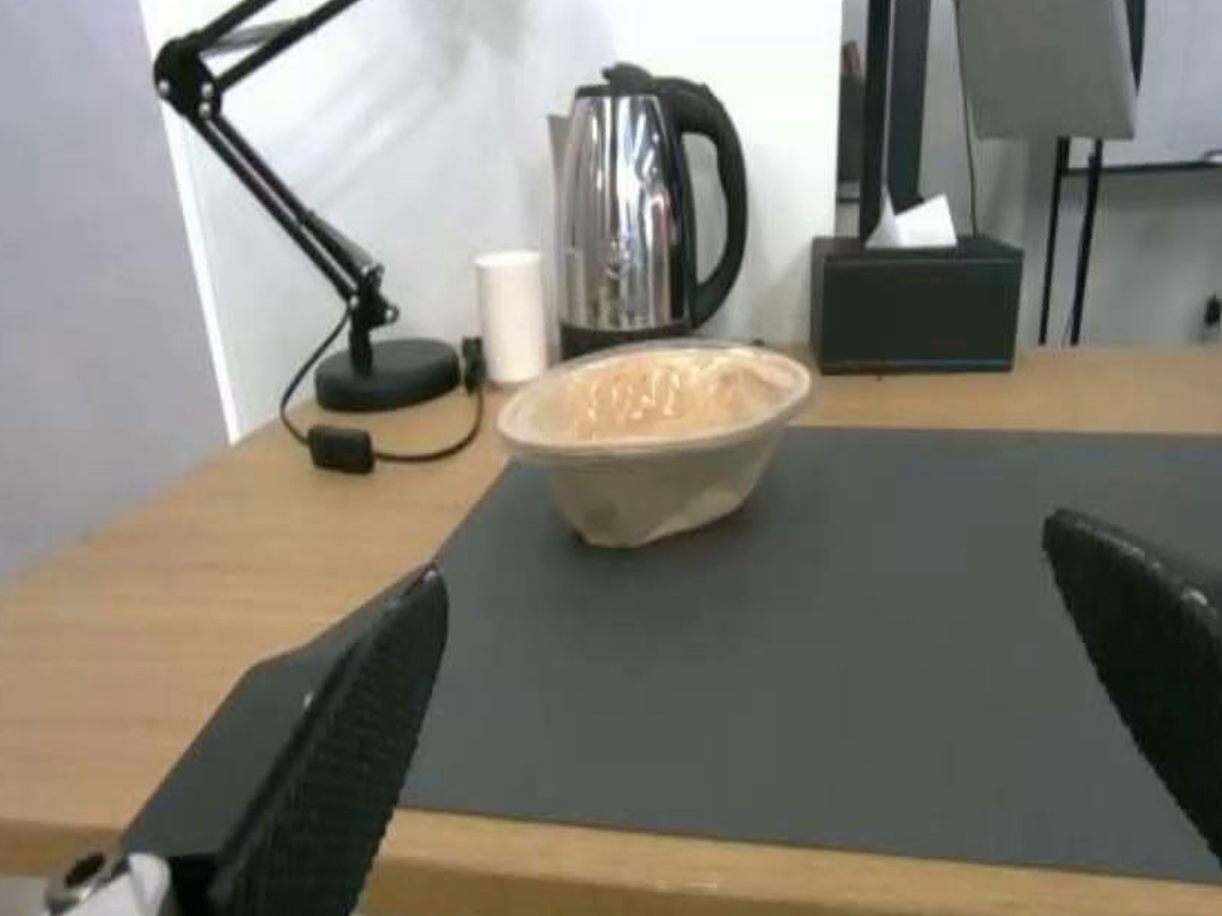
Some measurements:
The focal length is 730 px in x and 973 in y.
Teleop here, how wide is the bowl near column 689, row 446 so I can set the jaws in cm? ~16.9 cm
